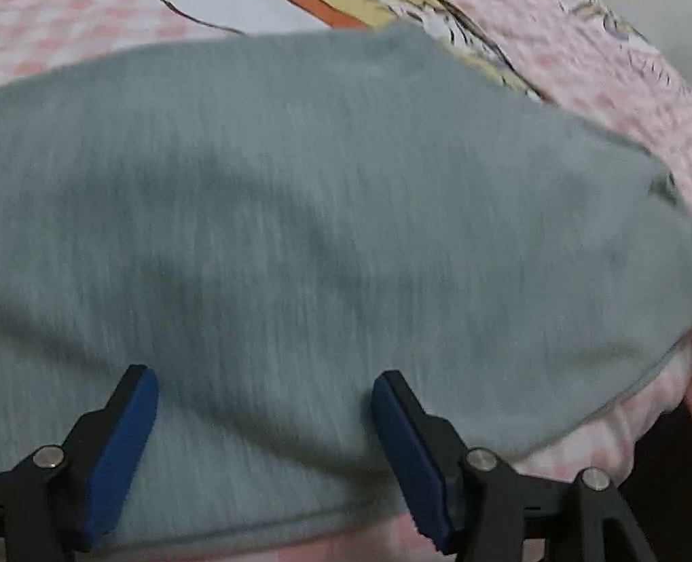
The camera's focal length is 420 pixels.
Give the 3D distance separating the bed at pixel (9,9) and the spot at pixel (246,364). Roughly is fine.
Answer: ~311 millimeters
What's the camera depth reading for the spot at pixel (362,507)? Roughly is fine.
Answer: ~111 millimeters
